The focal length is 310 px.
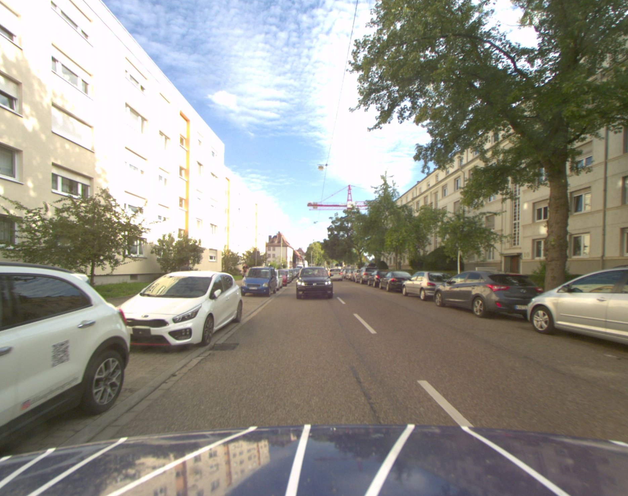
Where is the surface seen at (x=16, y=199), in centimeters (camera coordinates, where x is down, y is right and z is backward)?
(-193, -1211, -1244)

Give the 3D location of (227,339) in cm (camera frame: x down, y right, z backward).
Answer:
(220, -207, -715)

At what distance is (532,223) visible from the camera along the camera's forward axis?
26.0 m

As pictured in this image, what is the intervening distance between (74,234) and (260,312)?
7.16m

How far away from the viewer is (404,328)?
312 inches

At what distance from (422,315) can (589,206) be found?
2247cm

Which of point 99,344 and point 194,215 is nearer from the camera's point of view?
point 99,344

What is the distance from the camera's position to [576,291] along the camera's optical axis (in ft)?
20.9

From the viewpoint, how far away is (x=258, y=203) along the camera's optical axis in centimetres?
6592

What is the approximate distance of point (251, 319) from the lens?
10.1 metres

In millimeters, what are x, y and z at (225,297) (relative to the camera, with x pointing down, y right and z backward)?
(1264, -2246, -7656)

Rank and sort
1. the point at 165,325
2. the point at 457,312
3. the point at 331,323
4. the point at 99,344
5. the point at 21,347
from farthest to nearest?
the point at 457,312, the point at 331,323, the point at 165,325, the point at 99,344, the point at 21,347

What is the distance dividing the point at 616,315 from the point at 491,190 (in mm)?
11604

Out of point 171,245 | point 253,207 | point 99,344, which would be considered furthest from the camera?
point 253,207

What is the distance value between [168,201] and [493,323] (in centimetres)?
2339

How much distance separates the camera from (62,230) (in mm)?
11872

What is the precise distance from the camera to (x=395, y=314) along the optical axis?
10.1 metres

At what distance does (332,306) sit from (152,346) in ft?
26.7

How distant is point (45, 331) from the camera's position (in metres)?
2.66

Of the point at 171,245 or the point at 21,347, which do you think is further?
the point at 171,245

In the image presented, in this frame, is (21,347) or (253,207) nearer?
(21,347)

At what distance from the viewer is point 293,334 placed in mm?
7563

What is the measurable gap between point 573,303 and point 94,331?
323 inches
